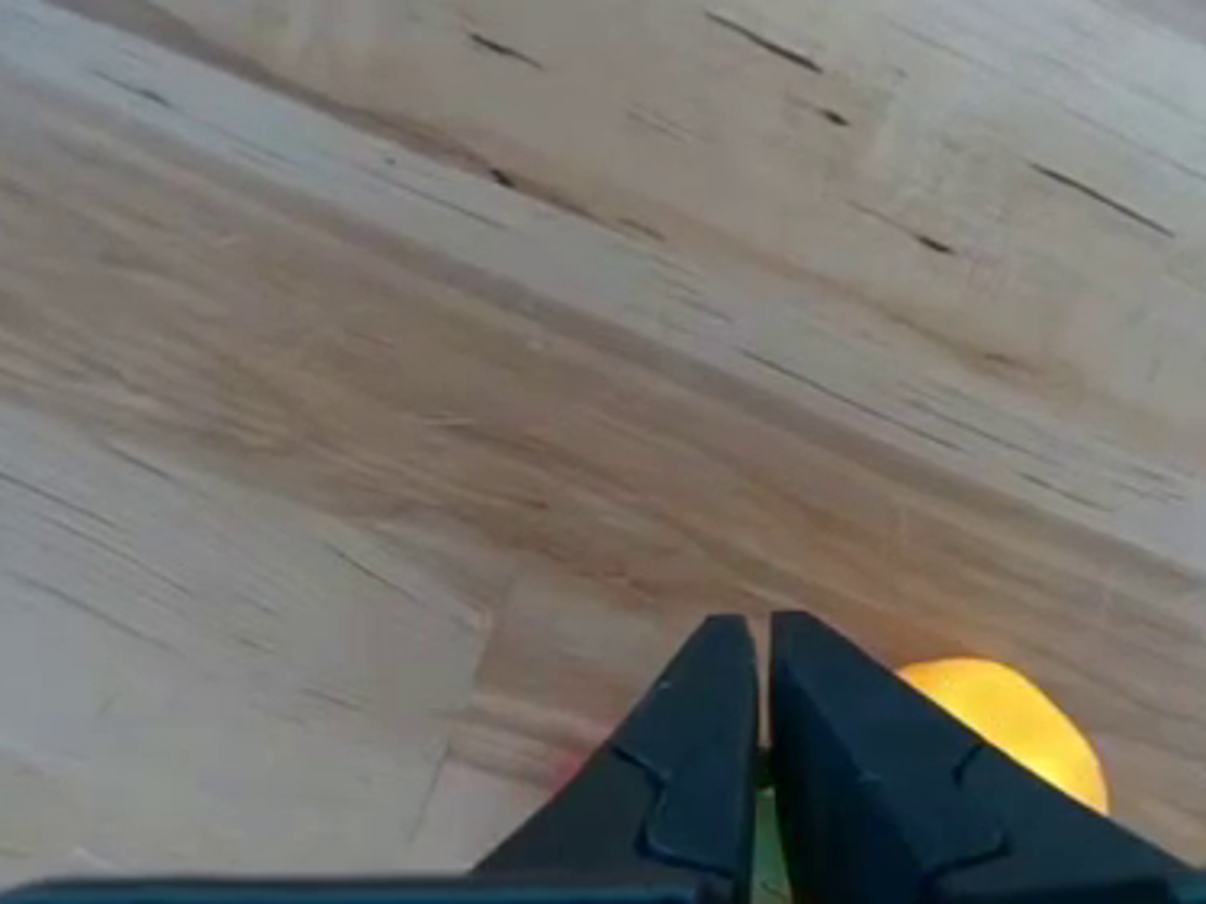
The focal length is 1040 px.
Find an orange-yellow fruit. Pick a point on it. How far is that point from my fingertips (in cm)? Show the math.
Where the fingertips would meet: pixel (773, 647), depth ≈ 10.9 cm
Orange-yellow fruit: pixel (979, 690), depth ≈ 13.1 cm
Forward = object depth − fingertip depth = 13.1 − 10.9 = 2.2 cm
Right of the fingertips ≈ 2.8 cm
Down from the fingertips ≈ 0.9 cm
Total distance = √(forward² + right² + down²) = √(2.2² + 2.8² + 0.9²) = 3.7 cm
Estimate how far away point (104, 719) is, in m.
0.129
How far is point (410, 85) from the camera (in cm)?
11.5
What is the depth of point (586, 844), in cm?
6.0
